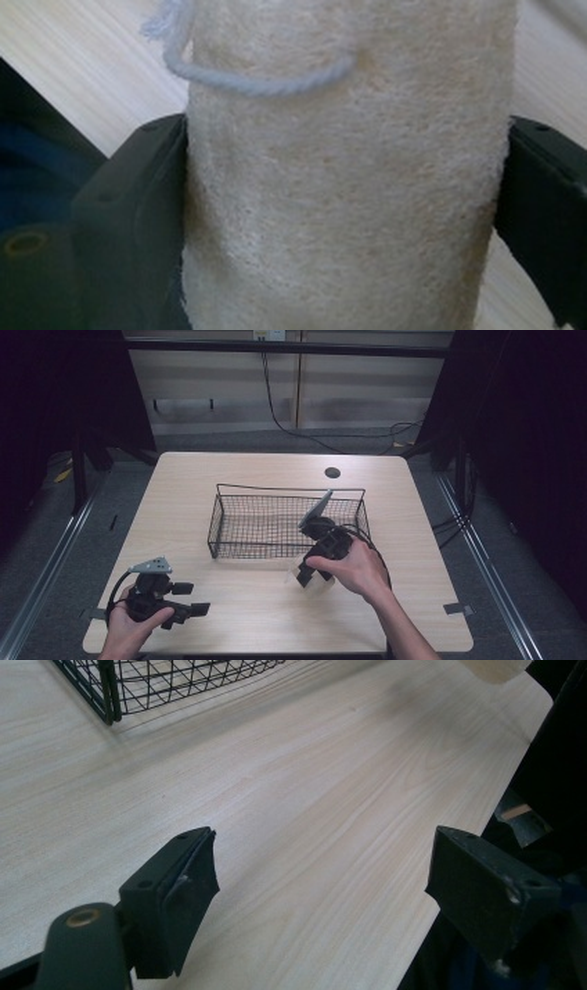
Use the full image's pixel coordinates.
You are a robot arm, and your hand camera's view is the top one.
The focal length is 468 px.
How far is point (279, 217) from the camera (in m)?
0.075
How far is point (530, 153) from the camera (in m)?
0.082
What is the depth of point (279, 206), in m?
0.075
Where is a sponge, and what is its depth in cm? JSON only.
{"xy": [348, 170], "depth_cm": 7.2}
